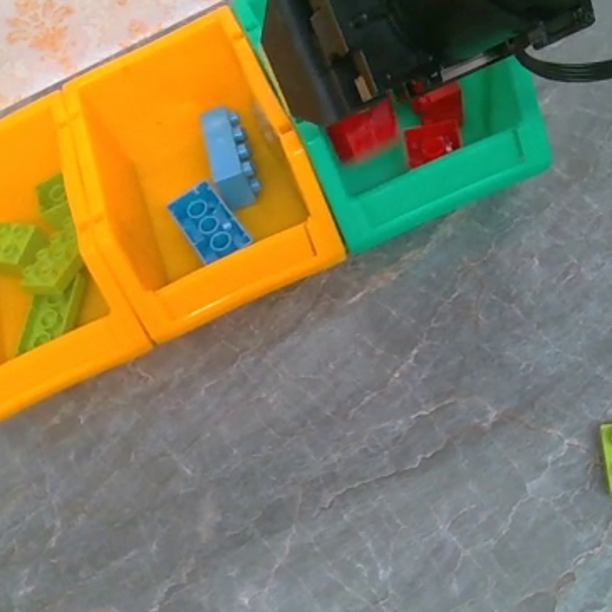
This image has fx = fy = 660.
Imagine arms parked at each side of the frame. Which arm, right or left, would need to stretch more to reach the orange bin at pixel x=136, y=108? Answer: Right.
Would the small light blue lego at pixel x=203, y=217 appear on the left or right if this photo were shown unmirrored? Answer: Left.
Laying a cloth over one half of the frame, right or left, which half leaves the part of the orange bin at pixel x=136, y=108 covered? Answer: Left.
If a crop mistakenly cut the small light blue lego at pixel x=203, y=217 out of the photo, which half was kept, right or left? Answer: Right.
